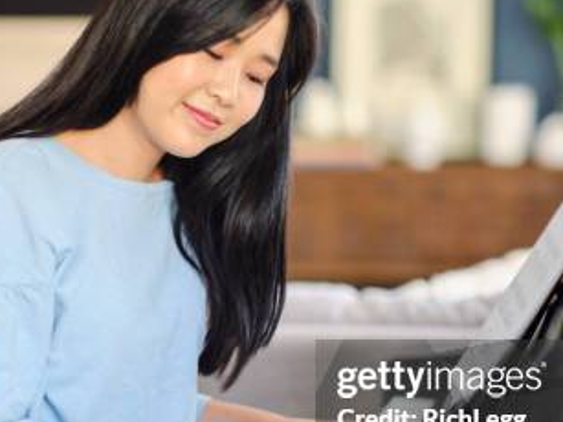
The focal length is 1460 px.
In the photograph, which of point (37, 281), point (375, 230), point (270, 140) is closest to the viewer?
point (37, 281)

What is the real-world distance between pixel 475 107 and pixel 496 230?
0.59 metres

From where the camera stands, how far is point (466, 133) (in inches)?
216

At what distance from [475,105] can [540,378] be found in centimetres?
429

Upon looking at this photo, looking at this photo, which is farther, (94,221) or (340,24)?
(340,24)

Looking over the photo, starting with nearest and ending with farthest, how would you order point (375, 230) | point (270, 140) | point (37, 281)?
1. point (37, 281)
2. point (270, 140)
3. point (375, 230)

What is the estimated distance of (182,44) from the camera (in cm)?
135

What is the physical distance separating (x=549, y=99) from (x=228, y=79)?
13.9 ft

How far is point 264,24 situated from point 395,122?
13.5 ft

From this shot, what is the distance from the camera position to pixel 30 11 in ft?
18.2

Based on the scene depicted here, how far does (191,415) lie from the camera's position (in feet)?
4.90

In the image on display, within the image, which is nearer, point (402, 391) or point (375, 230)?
point (402, 391)

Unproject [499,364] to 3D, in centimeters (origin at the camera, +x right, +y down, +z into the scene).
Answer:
(20, 14, 132)

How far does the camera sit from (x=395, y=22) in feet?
17.7

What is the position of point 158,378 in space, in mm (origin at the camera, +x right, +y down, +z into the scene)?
(-122, 167, 1441)

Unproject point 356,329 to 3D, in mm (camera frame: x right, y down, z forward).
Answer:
(96, 151, 1868)

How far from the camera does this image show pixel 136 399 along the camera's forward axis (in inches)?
55.8

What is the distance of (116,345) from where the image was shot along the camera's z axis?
1.39 meters

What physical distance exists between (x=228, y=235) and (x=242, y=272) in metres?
0.05

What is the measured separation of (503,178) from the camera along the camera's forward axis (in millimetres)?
5061

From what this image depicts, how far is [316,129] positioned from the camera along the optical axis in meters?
5.29

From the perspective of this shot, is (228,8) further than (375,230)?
No

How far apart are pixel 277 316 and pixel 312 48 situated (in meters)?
0.33
